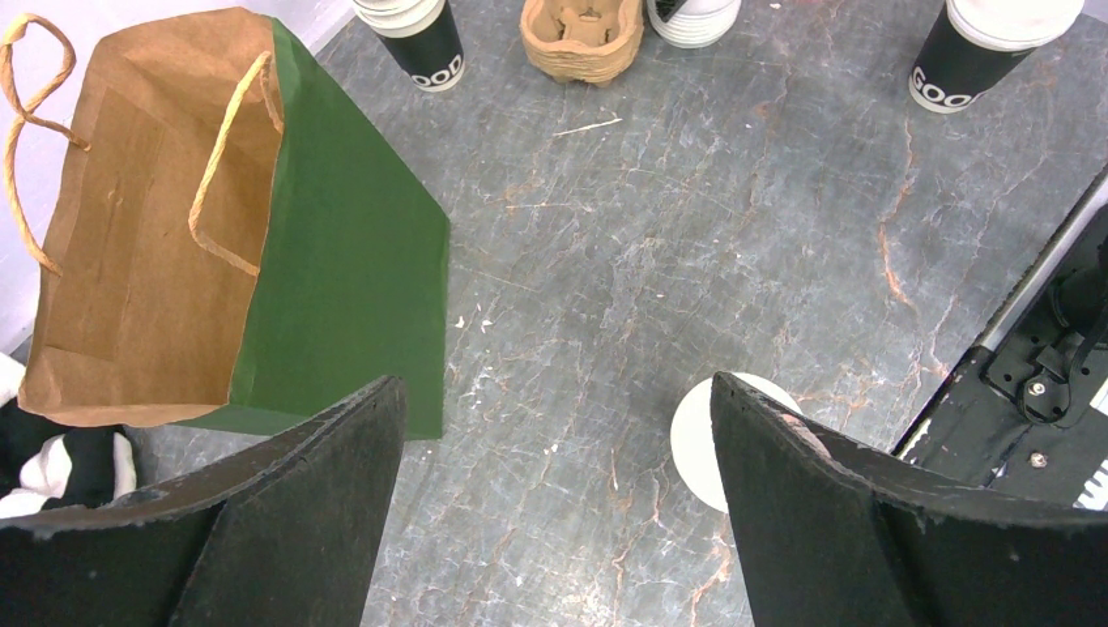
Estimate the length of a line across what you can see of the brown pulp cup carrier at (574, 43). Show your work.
Actual span ~ 10.5 cm
Opposite edges: (523, 43), (639, 43)
Span in pixels = 639 - 523 = 116 px
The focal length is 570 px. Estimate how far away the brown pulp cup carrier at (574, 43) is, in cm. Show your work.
Depth = focal length * actual span / span in pixels = 570 * 10.5 / 116 = 51.6 cm
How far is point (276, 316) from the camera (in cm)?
26.7
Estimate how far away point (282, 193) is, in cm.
27.5
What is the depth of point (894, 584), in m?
0.07
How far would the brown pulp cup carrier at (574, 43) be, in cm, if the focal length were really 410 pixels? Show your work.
Depth = focal length * actual span / span in pixels = 410 * 10.5 / 116 = 37.1 cm
